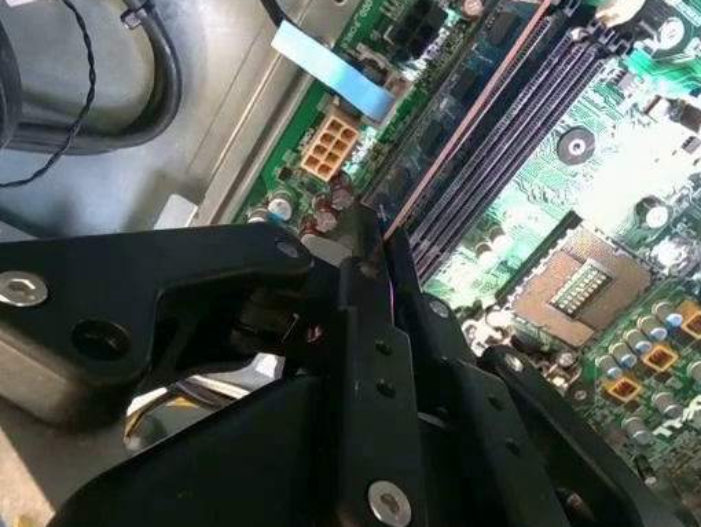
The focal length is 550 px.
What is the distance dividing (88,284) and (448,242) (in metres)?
0.126

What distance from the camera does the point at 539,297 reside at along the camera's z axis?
0.197m

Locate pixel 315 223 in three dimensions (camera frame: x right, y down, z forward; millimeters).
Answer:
(-11, -13, 171)

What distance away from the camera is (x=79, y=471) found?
0.062m

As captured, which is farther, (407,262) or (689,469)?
(689,469)

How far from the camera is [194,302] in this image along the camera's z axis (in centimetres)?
9.1

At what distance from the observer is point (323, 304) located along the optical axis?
0.378ft

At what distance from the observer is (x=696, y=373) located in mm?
214

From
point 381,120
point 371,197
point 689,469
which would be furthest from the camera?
point 689,469

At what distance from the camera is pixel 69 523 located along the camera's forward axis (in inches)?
2.09

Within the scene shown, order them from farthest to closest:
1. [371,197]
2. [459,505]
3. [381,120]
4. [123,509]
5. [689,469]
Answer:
[689,469]
[371,197]
[381,120]
[459,505]
[123,509]

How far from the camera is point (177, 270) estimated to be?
87 millimetres

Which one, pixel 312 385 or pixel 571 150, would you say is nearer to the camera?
pixel 312 385

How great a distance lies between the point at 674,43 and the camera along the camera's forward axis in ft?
0.510

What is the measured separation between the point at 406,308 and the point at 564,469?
0.158 ft

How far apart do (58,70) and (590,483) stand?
184 mm

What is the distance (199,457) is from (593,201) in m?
0.157

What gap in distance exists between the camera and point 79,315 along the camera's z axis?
69 mm

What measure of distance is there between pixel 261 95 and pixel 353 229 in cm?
5.8

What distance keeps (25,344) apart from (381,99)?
0.106m

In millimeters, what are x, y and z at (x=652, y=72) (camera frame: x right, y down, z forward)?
(90, -57, 160)

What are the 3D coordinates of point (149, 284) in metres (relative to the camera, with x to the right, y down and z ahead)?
(-0.030, 0.003, 0.081)

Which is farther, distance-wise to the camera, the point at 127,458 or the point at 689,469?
the point at 689,469
